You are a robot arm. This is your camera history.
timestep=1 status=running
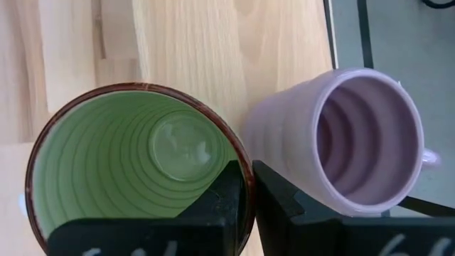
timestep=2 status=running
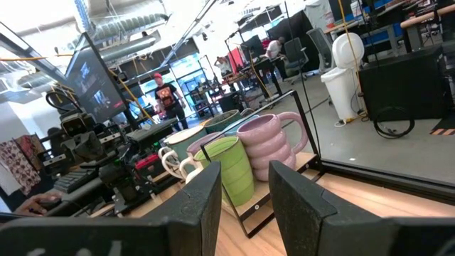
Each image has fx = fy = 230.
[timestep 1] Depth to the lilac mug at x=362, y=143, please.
157 mm
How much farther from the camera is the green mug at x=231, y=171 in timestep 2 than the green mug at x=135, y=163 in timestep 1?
211 mm
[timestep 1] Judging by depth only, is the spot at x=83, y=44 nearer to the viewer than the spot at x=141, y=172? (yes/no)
no
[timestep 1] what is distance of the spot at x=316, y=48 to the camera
243 mm
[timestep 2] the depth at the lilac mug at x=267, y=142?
395 mm
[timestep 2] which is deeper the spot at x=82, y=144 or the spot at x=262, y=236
the spot at x=82, y=144
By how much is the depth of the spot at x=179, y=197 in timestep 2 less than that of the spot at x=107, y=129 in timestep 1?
58 mm
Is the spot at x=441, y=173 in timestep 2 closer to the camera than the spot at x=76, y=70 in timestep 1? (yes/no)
no
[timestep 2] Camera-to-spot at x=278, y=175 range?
91 mm
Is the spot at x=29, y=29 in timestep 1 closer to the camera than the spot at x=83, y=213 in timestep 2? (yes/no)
yes
